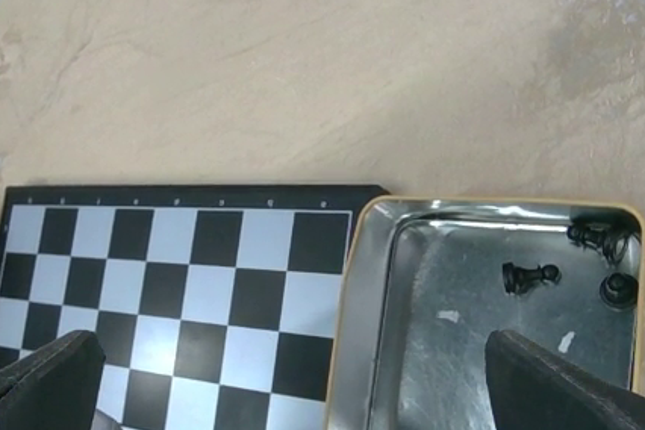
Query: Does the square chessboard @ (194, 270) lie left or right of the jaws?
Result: Left
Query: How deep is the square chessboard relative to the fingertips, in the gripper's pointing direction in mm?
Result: 152 millimetres
